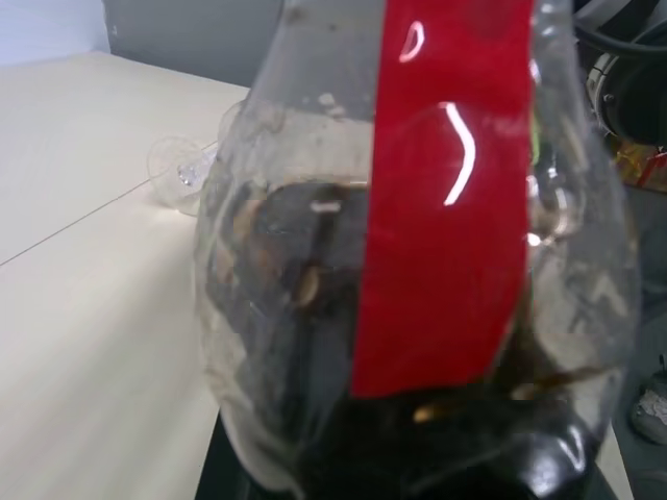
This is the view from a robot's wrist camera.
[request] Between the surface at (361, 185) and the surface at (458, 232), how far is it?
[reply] 2.5 cm
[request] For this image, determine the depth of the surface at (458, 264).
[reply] 6.4 cm
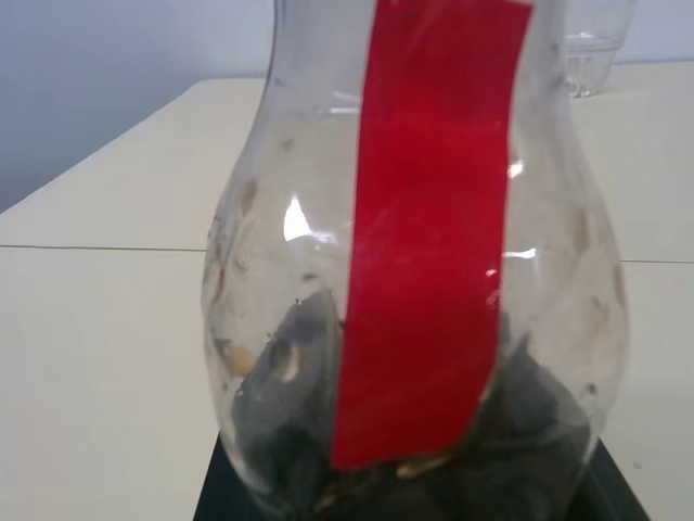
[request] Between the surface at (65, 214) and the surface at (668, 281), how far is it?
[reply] 41.6 cm
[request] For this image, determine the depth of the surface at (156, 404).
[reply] 18.4 cm
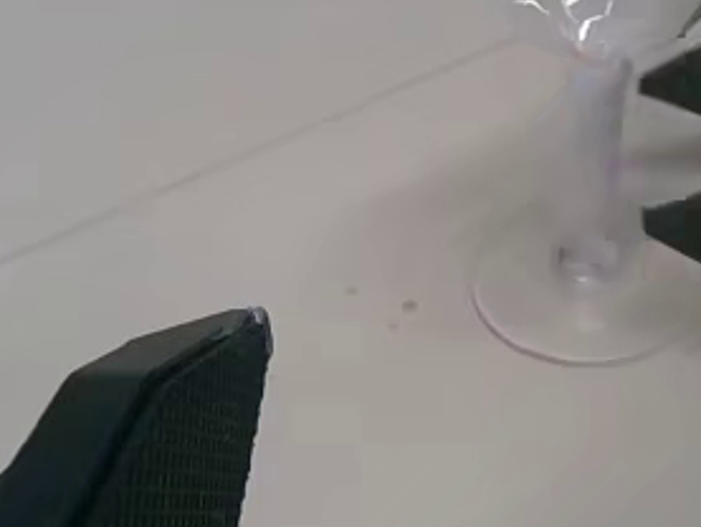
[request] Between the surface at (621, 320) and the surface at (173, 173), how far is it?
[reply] 16.6 cm
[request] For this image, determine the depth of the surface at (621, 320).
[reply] 27.5 cm
